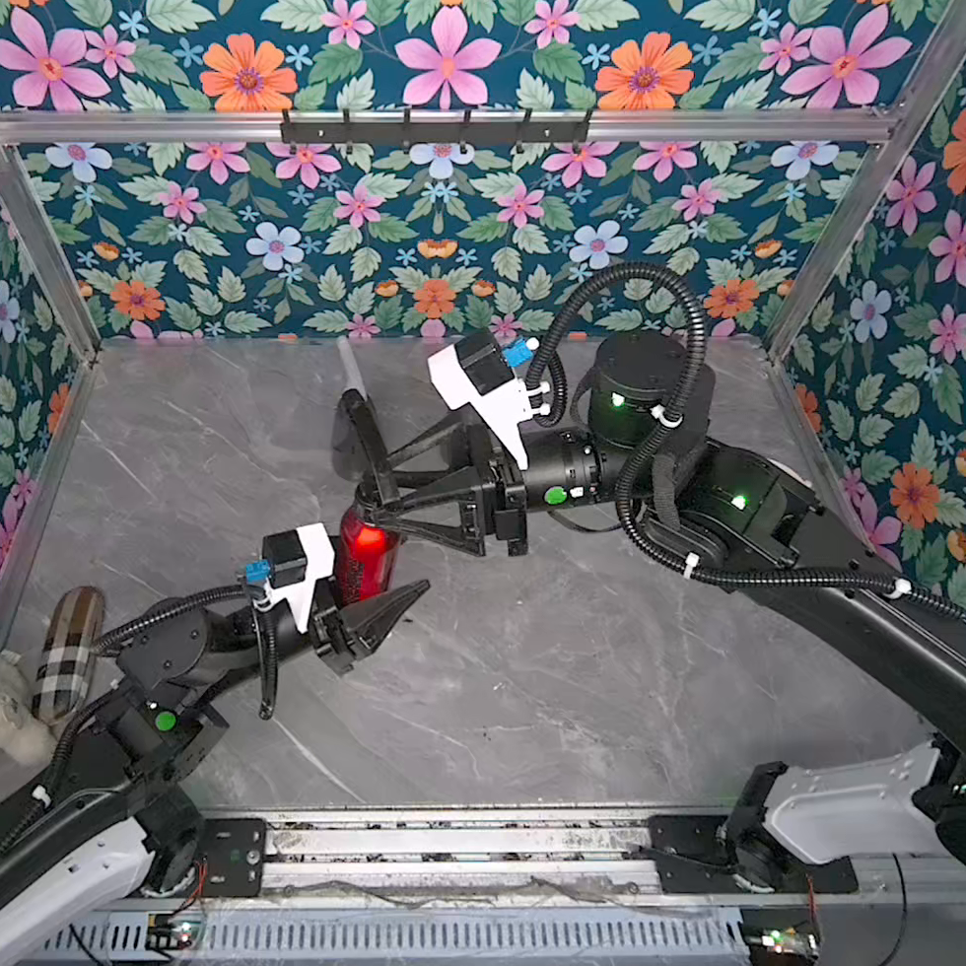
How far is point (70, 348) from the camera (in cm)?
123.5
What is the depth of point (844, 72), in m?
0.91
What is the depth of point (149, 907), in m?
0.73
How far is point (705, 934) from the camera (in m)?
0.71
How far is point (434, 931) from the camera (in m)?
0.71
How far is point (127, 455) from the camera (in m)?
1.09
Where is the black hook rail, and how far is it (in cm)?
(527, 133), 93.9 cm
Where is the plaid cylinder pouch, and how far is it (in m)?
(65, 667), 0.848 m
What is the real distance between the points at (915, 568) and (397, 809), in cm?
74.3
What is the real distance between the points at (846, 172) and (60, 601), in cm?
121.9
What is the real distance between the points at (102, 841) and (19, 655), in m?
0.36
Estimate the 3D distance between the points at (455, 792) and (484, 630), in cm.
18.9
